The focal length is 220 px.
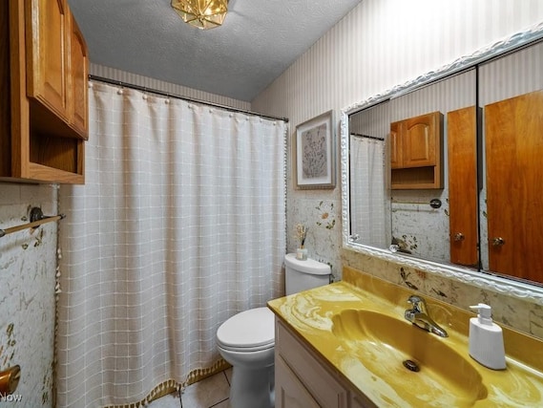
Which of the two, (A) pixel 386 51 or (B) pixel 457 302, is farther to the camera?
(A) pixel 386 51

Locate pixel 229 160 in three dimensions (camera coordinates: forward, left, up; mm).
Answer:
(1604, 298, 314)

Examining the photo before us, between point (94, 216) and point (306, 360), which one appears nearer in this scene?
point (306, 360)

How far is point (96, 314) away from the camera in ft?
4.08

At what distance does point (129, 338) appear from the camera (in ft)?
4.27

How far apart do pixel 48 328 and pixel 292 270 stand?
1321 mm

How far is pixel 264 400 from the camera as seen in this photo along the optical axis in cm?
131

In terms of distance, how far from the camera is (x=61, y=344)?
114cm

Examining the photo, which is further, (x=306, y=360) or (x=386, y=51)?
(x=386, y=51)

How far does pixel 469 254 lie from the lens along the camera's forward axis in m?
0.81

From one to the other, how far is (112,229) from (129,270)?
25 centimetres

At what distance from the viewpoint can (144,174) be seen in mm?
1323

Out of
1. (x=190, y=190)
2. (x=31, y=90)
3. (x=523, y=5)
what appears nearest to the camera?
(x=31, y=90)

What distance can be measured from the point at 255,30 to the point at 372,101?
890mm

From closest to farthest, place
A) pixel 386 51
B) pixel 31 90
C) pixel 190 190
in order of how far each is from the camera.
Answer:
pixel 31 90, pixel 386 51, pixel 190 190

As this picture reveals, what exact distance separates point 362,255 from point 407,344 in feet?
1.43

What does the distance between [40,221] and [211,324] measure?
1.13 meters

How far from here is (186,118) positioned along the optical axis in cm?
144

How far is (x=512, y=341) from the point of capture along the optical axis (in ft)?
2.27

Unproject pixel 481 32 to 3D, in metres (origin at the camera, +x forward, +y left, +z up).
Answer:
(0.78, -0.74, 0.61)

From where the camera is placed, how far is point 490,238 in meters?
0.76

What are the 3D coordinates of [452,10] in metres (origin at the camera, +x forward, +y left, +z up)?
(0.85, -0.70, 0.74)

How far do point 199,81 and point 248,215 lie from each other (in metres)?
1.34
